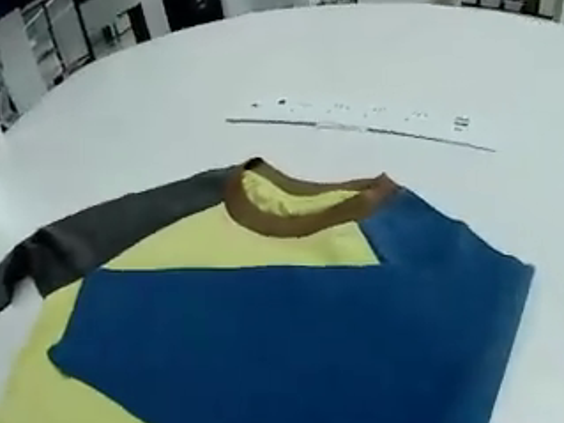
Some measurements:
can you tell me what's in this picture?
a multicoloured shirt with yellow, blue, dark grey and brown parts is laid out on a white tabletop, with a thin dark line and small markings beyond it.
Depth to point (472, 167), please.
26 cm
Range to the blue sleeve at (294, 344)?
18 cm
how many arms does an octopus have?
an octopus has eight arms.
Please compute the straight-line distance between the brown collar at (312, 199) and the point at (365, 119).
13 cm
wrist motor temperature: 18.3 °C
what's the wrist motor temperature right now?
the wrist motor is at 18.3 °C.
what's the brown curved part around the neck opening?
the collar of a shirt
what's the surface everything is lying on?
a big white table
